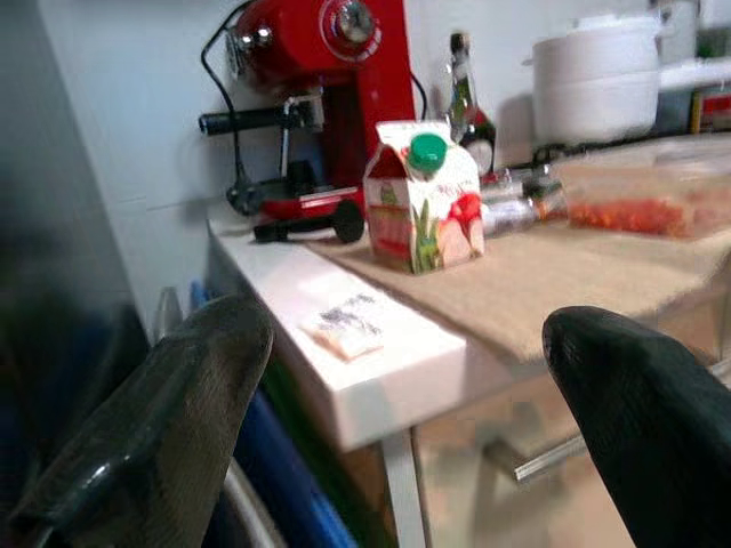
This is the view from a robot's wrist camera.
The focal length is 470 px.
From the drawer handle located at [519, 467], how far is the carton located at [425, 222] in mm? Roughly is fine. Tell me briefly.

Approximately 173 millimetres.

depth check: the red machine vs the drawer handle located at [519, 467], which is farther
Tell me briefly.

The more distant is the red machine.

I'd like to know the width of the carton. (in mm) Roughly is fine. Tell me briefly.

The carton: about 88 millimetres.

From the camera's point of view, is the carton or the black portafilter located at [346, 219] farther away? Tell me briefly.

Probably the black portafilter.

